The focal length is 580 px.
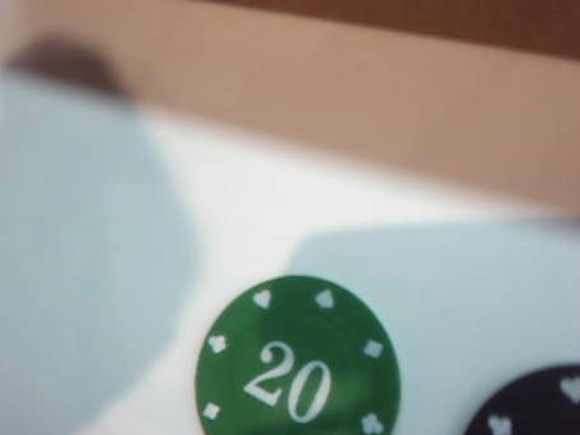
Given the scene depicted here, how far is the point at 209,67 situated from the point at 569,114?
7.1 centimetres

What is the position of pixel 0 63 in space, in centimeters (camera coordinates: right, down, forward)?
(-7.3, -3.9, 14.8)

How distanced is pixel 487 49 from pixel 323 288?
2.06 inches

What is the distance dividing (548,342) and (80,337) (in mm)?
89

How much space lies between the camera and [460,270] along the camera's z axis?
99 millimetres

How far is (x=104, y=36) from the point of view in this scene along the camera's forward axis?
0.456 feet

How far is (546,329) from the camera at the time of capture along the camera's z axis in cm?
9.2

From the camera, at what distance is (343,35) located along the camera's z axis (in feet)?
0.39

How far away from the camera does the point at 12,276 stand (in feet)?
0.42

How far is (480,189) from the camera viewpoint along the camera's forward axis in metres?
0.10

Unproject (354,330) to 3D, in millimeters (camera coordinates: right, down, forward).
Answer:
(11, 20, 101)

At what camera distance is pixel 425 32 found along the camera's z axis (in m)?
0.11

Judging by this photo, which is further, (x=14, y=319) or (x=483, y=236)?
(x=14, y=319)

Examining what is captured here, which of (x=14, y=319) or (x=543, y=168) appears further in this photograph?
(x=14, y=319)

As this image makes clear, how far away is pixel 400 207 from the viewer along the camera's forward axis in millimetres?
105

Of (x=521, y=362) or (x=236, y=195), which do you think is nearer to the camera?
(x=521, y=362)

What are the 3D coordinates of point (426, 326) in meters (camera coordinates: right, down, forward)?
(0.023, 0.018, 0.098)

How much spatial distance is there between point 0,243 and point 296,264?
0.07 metres

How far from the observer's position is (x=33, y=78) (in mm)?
143

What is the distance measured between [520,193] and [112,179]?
0.08m
